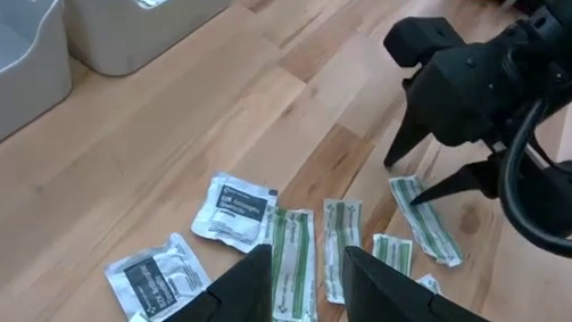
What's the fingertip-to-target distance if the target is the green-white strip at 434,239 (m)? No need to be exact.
approximately 0.24 metres
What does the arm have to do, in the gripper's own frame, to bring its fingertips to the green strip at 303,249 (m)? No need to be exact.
right by 0.01 metres, down by 0.07 metres and forward by 0.15 metres
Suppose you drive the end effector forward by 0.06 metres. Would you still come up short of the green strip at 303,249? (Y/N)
Y
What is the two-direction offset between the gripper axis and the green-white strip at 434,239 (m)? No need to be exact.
right by 0.13 metres and down by 0.08 metres
